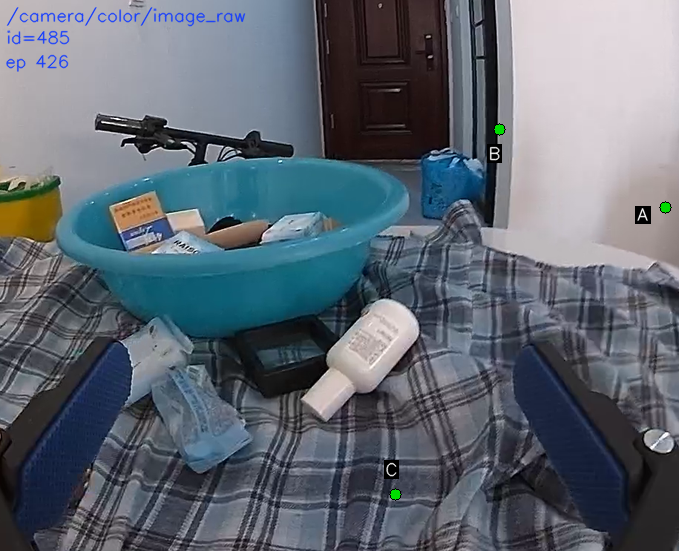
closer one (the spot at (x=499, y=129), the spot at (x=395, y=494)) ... the spot at (x=395, y=494)
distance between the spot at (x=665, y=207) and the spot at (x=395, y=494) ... 5.9 feet
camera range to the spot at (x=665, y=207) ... 4.8 feet
